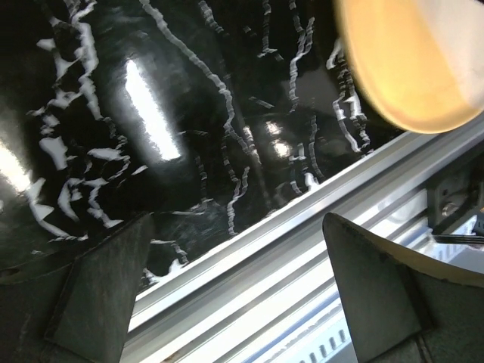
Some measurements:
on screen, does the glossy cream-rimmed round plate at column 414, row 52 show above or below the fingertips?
In the photo, the glossy cream-rimmed round plate at column 414, row 52 is above the fingertips.
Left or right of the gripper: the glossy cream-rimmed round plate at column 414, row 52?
For alignment with the glossy cream-rimmed round plate at column 414, row 52, the direction of travel is right.
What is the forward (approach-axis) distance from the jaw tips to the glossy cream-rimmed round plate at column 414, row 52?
The fingertips would come level with the glossy cream-rimmed round plate at column 414, row 52 after a forward move of 4 inches.
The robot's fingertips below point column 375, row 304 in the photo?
No.
